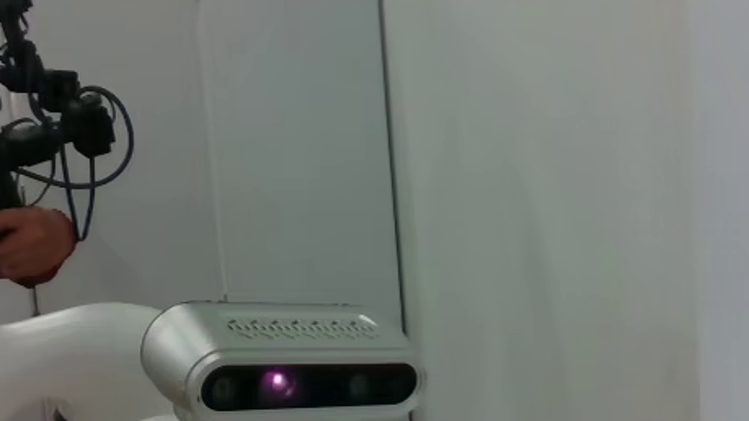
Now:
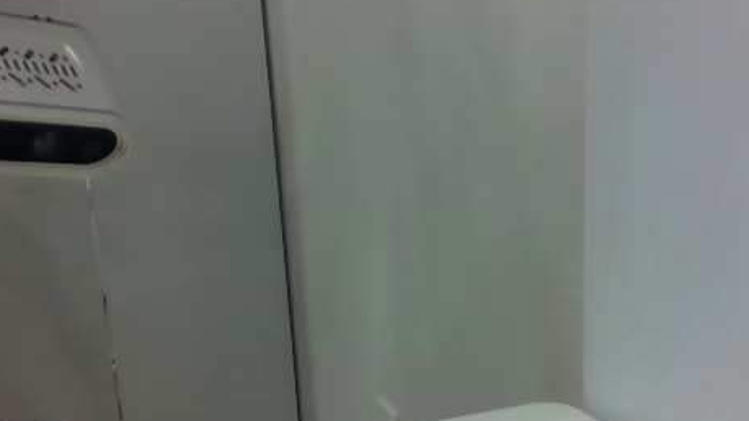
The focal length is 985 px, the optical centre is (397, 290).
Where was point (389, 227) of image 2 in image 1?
out of view
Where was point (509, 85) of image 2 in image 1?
[627, 297]
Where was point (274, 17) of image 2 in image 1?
[404, 224]
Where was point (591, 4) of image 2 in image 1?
[699, 242]
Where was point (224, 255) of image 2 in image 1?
out of view
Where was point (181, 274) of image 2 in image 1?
out of view
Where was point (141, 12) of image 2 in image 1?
[284, 222]
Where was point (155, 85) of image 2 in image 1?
[295, 287]
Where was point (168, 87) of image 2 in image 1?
[306, 288]
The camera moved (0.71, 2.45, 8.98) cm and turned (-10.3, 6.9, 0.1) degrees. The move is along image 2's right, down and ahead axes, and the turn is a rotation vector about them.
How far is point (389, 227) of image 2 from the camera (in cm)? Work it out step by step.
Same point in image 1: out of view, so can't triangulate
Estimated depth ≈ 158.5 cm
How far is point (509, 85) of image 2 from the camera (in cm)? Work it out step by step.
Same point in image 1: (627, 297)
Lens distortion: small
With the camera's turn undone = (627, 297) rotated by (10.3, -6.9, -0.1) degrees = (507, 119)
Disparity in y = 119 − 85 = 34 px
Pixels from centre = 119 − 290 = -171 px
Depth = (focal length × move down − pixels from centre × move ahead) / disparity = (985 × 2.45 − (-171) × 8.98) / 34 = (2413.25 − (-1535.58)) / 34 = 3948.83 / 34 = 116.1 cm
